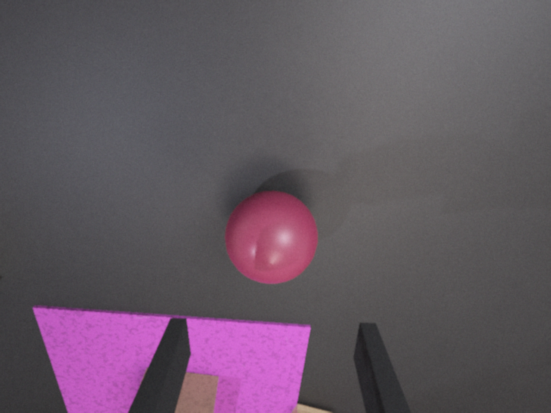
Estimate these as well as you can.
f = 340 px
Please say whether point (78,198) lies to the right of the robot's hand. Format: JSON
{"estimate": false}
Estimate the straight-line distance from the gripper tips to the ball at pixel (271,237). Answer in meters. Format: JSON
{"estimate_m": 0.055}
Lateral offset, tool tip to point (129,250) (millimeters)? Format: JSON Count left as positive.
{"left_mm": 108}
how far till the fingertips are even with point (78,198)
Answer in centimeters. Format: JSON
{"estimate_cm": 10.5}
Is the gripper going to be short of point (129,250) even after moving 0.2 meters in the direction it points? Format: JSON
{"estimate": false}
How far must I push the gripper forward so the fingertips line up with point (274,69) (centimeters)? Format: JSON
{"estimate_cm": 10.3}
